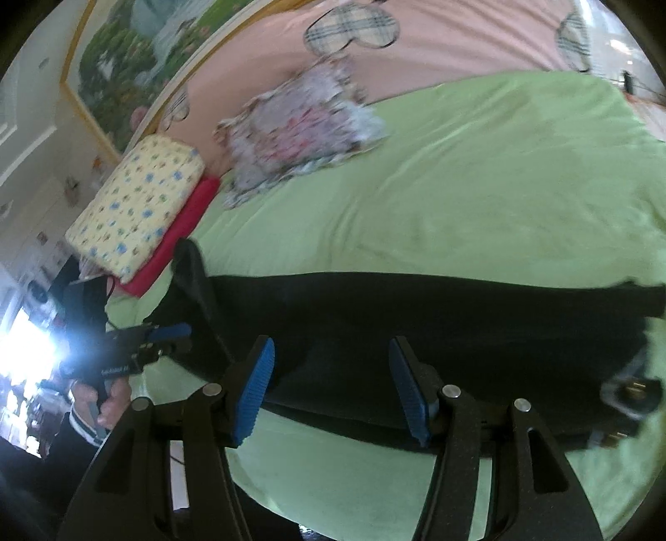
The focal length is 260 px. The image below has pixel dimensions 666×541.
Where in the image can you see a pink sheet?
(458, 42)

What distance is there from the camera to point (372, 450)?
0.463 feet

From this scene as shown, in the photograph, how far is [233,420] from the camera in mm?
65

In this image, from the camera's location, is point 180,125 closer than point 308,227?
No

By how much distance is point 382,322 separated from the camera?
0.625ft

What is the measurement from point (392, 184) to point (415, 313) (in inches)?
9.22

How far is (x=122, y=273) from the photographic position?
546 millimetres

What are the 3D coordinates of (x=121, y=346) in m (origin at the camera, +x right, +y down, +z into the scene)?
(-0.223, 0.077, 0.198)

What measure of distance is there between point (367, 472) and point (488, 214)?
9.87 inches

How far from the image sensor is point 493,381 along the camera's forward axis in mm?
120

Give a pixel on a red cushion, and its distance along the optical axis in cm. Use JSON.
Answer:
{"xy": [183, 225], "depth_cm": 69.1}

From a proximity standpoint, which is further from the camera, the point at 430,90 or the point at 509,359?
the point at 430,90

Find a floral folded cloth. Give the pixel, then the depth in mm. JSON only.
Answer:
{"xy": [300, 125], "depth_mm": 488}

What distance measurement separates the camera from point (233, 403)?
0.071 metres

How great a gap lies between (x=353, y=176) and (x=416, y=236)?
22.9 centimetres

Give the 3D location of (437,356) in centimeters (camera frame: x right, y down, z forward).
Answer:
(7.0, 5.4, 15.0)

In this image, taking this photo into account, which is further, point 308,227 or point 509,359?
point 308,227

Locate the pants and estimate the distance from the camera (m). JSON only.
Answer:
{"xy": [416, 316], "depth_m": 0.176}

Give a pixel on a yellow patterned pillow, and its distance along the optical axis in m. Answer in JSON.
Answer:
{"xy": [137, 208], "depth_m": 0.612}

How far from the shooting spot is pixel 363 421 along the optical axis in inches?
6.07

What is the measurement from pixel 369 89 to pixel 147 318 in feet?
2.303

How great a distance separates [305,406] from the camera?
181mm
